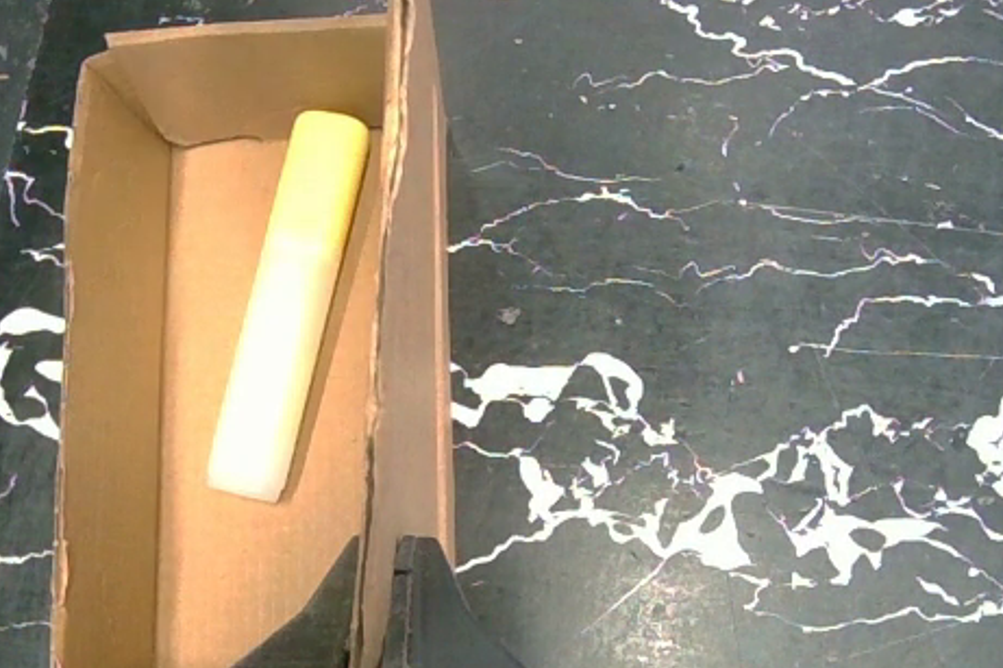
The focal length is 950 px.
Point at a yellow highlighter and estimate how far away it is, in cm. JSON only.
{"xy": [288, 307], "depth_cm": 27.4}
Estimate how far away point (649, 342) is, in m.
0.280
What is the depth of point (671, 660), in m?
0.263
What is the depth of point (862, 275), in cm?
27.7
